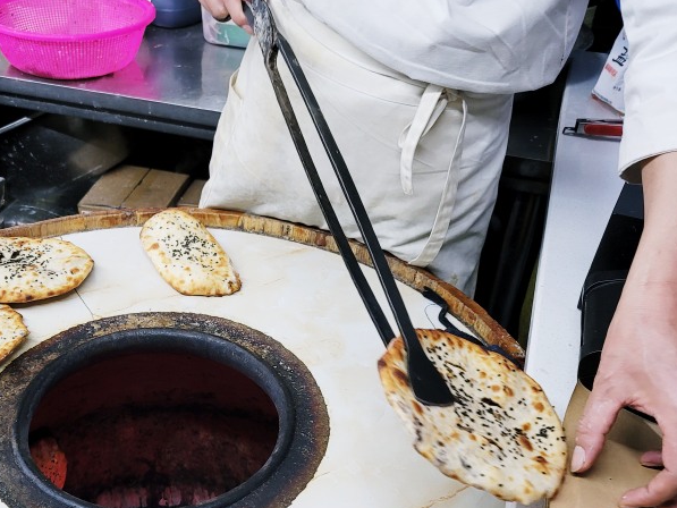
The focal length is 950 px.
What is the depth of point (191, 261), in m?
1.049
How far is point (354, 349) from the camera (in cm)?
97.9
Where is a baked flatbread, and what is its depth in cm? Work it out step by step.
Position in the image: (481, 418)
Endpoints: (390, 344), (560, 484)
Span in the image = √((560 − 390)² + (484 − 344)²) = 220 px
Actual span ≈ 17.8 cm
Distance = focal length × actual span ÷ span in the image = 950 × 17.8 ÷ 220 = 76.9 cm
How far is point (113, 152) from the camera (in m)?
1.929
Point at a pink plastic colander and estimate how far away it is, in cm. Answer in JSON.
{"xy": [67, 30], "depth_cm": 182.6}
